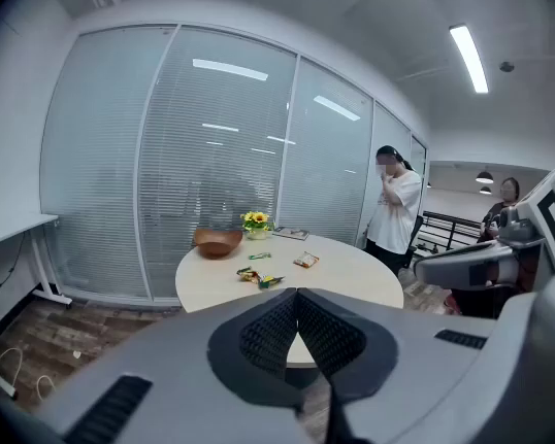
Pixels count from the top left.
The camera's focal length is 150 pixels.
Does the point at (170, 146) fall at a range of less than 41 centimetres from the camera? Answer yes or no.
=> no
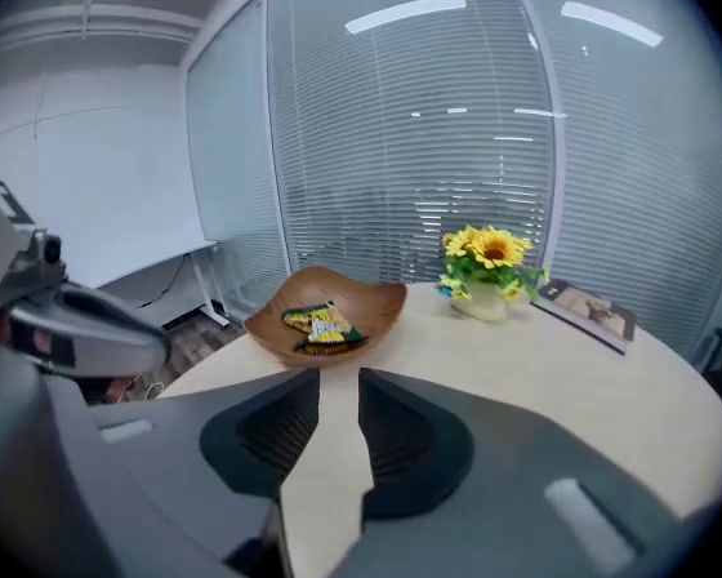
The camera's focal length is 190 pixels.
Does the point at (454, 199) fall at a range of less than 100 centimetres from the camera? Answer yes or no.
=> yes
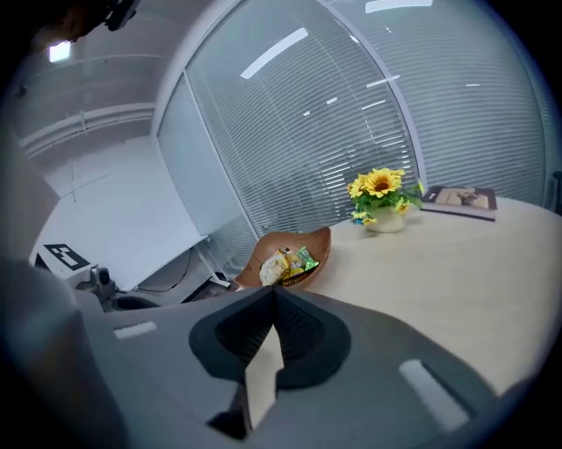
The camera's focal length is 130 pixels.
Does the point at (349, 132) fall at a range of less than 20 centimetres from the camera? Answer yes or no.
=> no
